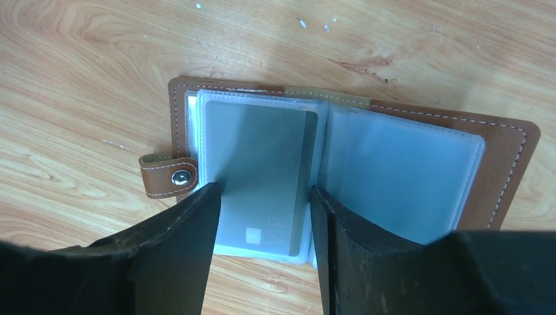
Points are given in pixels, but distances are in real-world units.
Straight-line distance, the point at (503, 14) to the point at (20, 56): 9 inches.
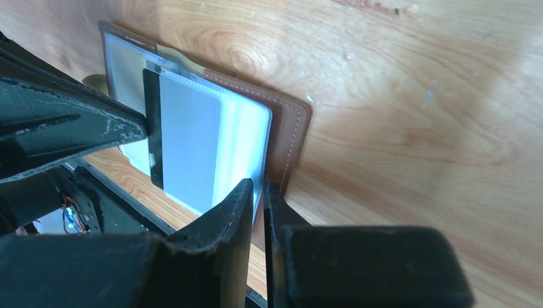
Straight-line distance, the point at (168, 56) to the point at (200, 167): 3 inches.
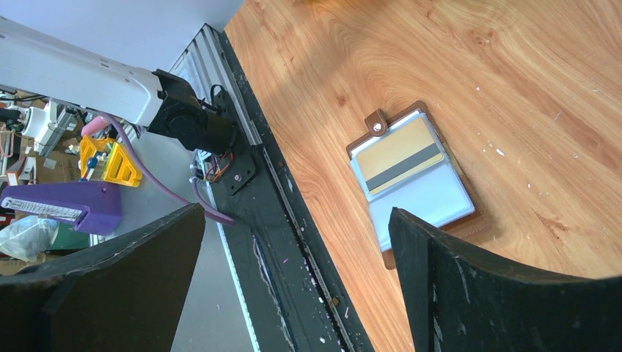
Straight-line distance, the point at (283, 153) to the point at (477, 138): 10 inches.
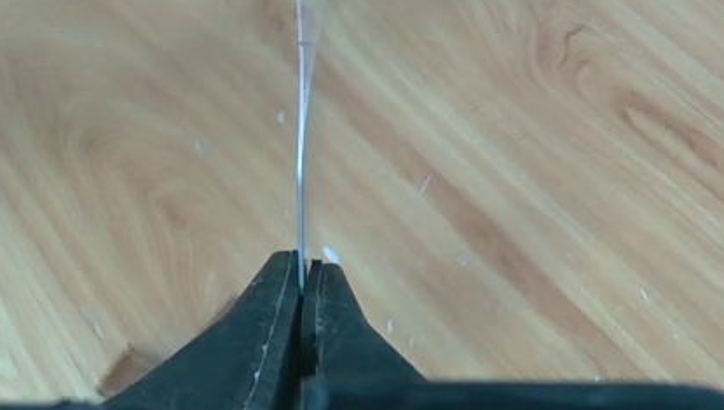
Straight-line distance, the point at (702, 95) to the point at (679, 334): 4 inches.
